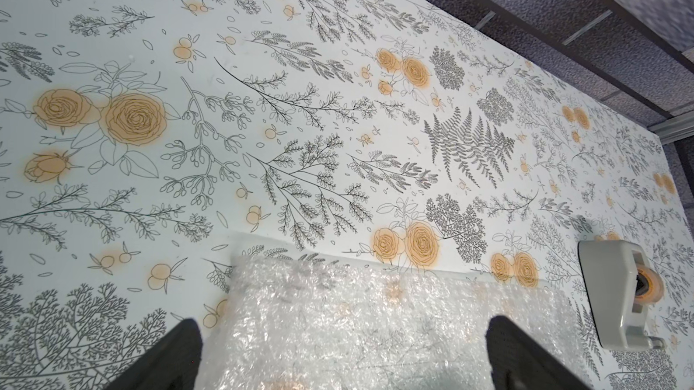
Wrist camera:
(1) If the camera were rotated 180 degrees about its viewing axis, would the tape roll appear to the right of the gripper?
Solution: no
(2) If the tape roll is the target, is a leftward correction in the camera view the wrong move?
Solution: yes
